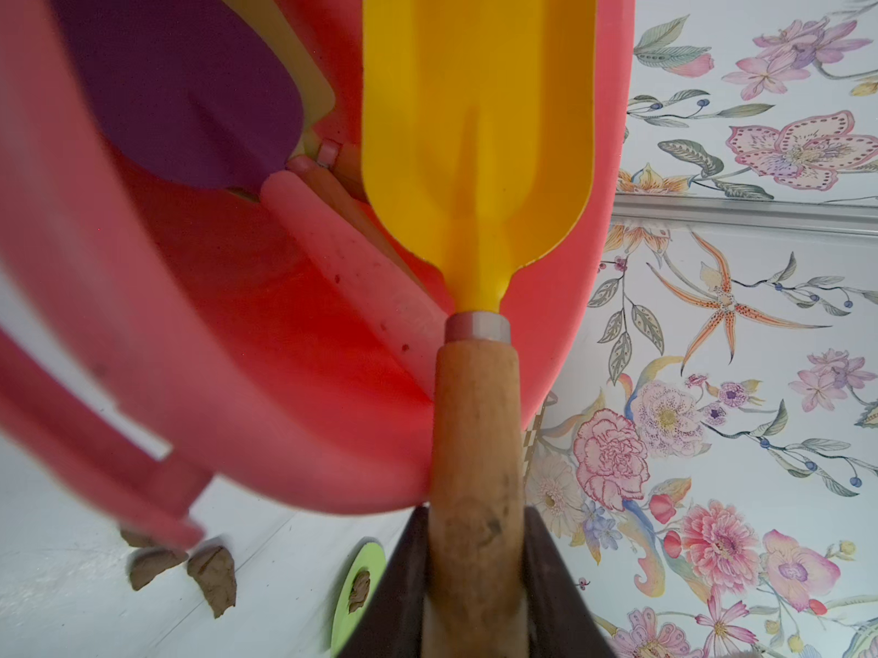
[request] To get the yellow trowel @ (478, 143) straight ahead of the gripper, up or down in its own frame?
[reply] It's up.
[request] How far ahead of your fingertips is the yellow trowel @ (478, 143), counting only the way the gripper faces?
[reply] 52 millimetres in the pointing direction.
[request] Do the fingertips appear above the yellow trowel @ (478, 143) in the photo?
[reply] No.
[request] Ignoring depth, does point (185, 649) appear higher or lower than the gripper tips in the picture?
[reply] In the picture, point (185, 649) appears lower than the gripper tips.
